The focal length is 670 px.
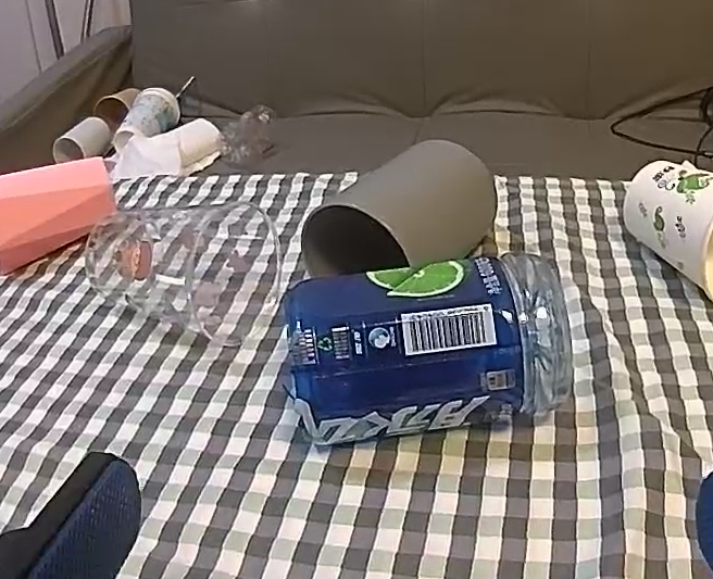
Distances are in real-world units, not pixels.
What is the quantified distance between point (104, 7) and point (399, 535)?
142.2 centimetres

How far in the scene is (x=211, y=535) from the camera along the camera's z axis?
0.248m

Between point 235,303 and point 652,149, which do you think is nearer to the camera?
point 235,303

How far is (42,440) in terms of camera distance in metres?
0.297

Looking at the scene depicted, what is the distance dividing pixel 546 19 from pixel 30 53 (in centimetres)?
118.3

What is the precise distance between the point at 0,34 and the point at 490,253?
1524 millimetres

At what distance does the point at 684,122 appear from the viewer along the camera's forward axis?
1042 mm

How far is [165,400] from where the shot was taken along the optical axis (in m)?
0.316

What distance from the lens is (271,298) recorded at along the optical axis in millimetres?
380

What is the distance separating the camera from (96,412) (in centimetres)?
31.2

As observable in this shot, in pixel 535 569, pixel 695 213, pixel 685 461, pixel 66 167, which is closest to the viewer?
pixel 535 569

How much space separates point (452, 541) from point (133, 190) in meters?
0.394

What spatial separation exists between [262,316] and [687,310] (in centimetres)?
23.3

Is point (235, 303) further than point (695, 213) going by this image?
Yes

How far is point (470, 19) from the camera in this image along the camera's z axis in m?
1.085

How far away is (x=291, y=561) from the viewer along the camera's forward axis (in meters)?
0.236

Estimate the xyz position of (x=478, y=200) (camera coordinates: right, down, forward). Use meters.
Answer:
(0.067, -0.049, 0.360)

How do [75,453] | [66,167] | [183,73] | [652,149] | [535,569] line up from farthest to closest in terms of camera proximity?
[183,73]
[652,149]
[66,167]
[75,453]
[535,569]

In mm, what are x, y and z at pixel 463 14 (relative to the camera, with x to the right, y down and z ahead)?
(180, -477, 1084)

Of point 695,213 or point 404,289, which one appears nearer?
point 404,289

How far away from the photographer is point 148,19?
3.946 ft

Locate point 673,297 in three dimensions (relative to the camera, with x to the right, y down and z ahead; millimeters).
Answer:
(175, 5, 343)

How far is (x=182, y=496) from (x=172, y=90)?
112.5 centimetres
